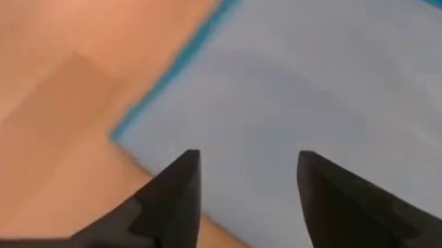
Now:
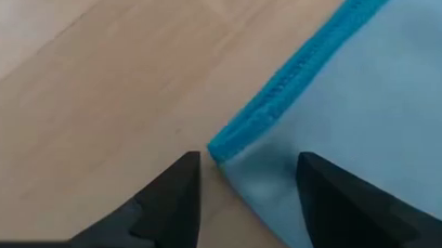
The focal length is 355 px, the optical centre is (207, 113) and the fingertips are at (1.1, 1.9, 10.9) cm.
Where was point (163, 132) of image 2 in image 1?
[79, 142]
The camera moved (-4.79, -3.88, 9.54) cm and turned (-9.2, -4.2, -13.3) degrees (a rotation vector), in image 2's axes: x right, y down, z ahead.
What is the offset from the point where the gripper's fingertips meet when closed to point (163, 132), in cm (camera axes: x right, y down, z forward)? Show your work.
In image 1: (79, 142)
Lens distortion: small
With the camera's turn undone = (79, 142) rotated by (9.2, 4.2, 13.3) degrees = (110, 59)
Parallax in y = 59 − 132 = -73 px
Pixels from centre = 59 − 113 = -54 px
Depth = (focal length × move down − pixels from centre × move ahead) ÷ parallax = (355 × (-3.88) − (-54) × 9.54) ÷ (-73) = (-1377.4 − (-515.16)) ÷ (-73) = -862.24 ÷ (-73) = 11.8 cm
Right of the camera = (x − centre x) × depth ÷ focal length = (163 − 207) × 11.8 ÷ 355 = -1.5 cm
Down from the camera = (y − centre y) × depth ÷ focal length = (132 − 113) × 11.8 ÷ 355 = 0.6 cm
Offset = (right, down, depth) − fingertips = (-1.5, 0.6, 11.8) − (1.1, 1.9, 10.9) = (-2.6, -1.3, 0.9) cm
Between the fingers? maybe
